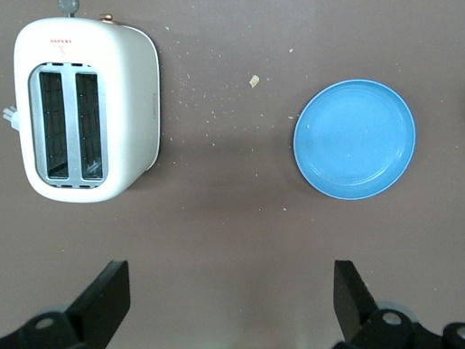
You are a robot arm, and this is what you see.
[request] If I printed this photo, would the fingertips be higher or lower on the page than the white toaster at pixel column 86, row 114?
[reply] lower
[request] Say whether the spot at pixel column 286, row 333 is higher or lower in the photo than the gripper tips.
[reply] lower
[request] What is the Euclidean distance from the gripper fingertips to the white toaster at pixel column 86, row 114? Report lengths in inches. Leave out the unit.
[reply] 13.8
